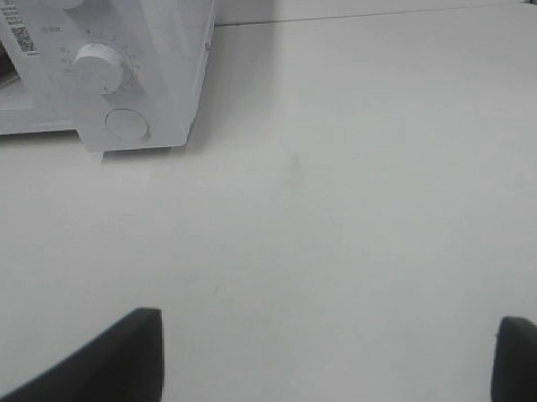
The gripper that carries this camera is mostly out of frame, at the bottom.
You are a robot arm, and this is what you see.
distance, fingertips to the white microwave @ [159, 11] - 42.5 centimetres.
